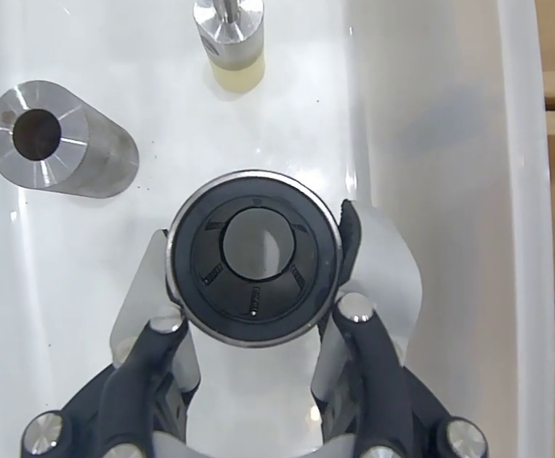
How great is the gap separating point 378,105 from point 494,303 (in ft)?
0.349

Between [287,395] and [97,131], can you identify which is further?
[287,395]

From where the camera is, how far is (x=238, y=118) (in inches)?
6.67

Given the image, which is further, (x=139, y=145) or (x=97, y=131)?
(x=139, y=145)

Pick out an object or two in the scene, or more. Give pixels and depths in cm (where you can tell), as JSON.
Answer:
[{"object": "hollow cylinder", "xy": [61, 150], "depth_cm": 11.9}, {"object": "clear plastic tray", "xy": [511, 81]}]

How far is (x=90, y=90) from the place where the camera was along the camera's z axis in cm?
16.7

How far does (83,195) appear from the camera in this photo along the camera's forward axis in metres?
0.153

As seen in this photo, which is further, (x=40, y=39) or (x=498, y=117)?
(x=40, y=39)

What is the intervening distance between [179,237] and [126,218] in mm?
88

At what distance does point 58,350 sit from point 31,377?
0.020 meters

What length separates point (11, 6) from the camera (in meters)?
0.165

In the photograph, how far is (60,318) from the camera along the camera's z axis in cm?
17.0

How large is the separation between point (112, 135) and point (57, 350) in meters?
0.113

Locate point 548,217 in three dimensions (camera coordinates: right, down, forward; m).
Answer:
(0.057, -0.002, 0.072)

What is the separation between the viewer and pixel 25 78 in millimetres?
166

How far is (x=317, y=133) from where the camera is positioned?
0.170 metres

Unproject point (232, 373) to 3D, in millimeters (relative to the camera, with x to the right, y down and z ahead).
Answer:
(-23, 73, 173)

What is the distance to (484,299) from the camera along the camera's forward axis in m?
0.087
